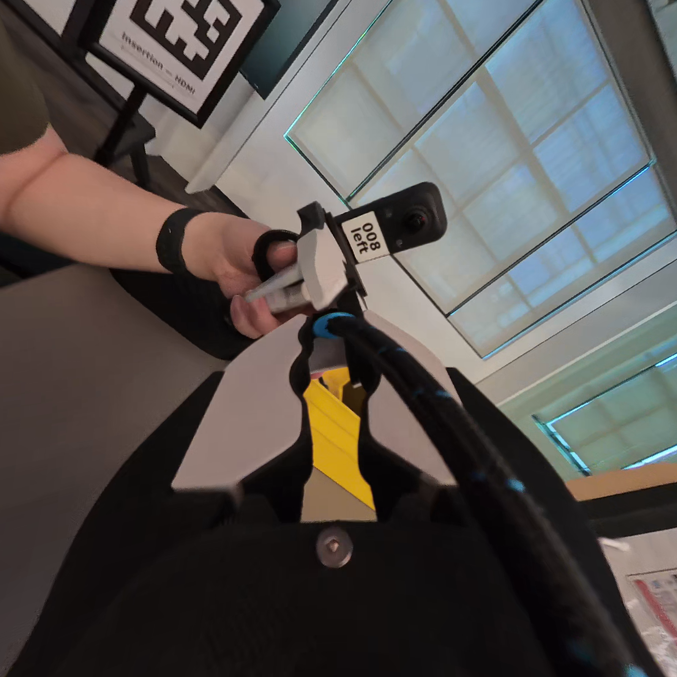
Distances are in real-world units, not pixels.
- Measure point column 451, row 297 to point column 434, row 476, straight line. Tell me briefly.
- Roughly 3317mm in a straight line.
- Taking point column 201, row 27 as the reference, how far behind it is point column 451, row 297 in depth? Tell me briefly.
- Estimated 2547mm.
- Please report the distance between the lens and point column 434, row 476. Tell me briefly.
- It's 65mm away.
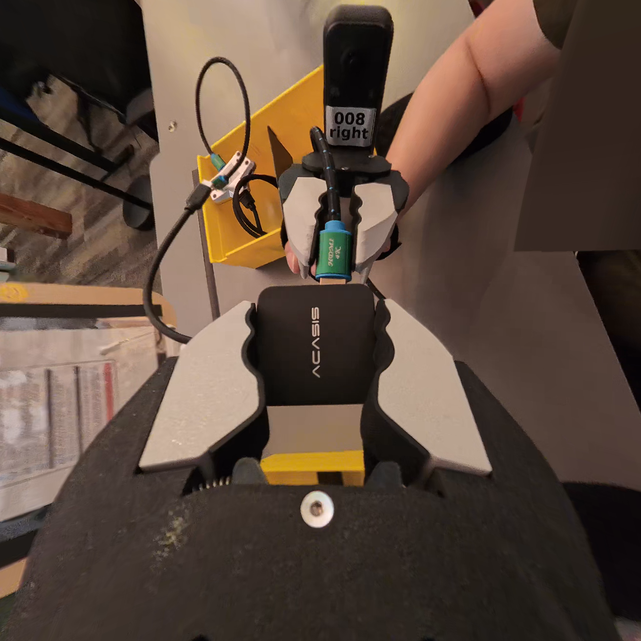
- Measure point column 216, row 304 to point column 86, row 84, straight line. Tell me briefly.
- Roughly 1085mm in a straight line.
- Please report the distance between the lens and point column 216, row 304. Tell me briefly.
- It's 586mm away.
